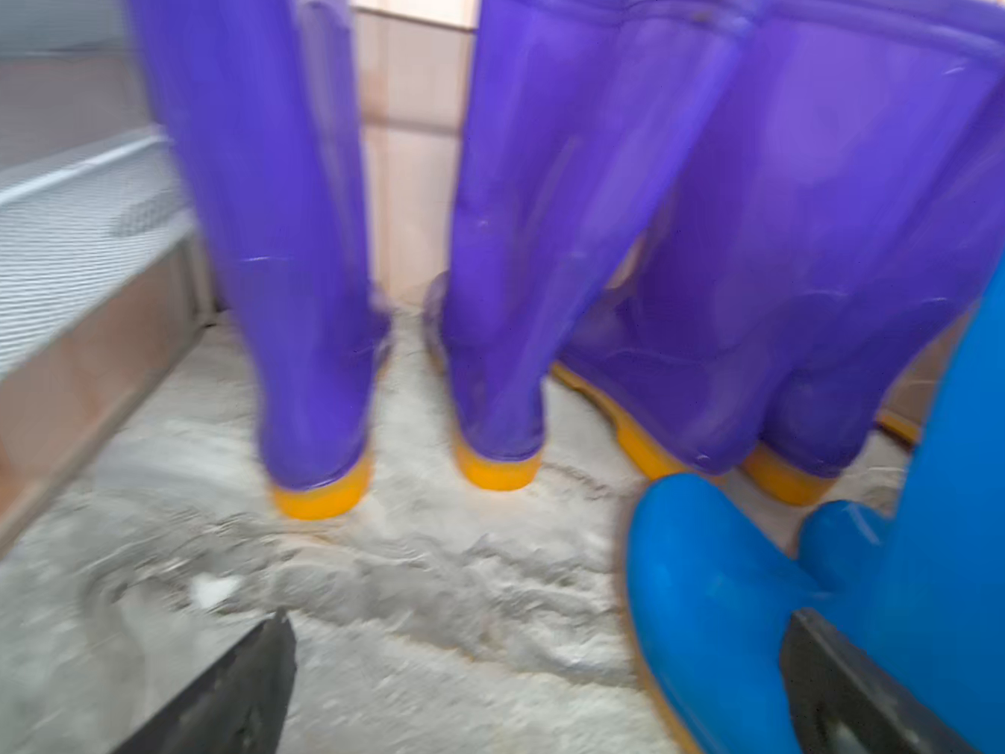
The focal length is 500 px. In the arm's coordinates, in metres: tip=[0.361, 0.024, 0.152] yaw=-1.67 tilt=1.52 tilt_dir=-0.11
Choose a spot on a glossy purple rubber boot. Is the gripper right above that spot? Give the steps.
Glossy purple rubber boot: pixel (876, 60)
Where the gripper would land: below the image
Offset right in the image ~ 0.130 m
Offset up in the image ~ 0.178 m
Image right, in the arm's axes = (cos(yaw), sin(yaw)) = (cos(-1.67), sin(-1.67)) = (-0.099, -0.995)
Image up, in the arm's axes = (-sin(yaw), cos(yaw)) = (0.995, -0.099)
Move = offset right * image right + offset up * image up = 0.130 * (-0.099, -0.995) + 0.178 * (0.995, -0.099) = (0.164, -0.147) m
Target = tip + move = (0.361, 0.024) + (0.164, -0.147) = (0.525, -0.123) m
Length of the move = sqrt(0.164**2 + (-0.147)**2) = 0.220 m
Lined up (within 0.02 m)? 0.220 >= 0.02, so no
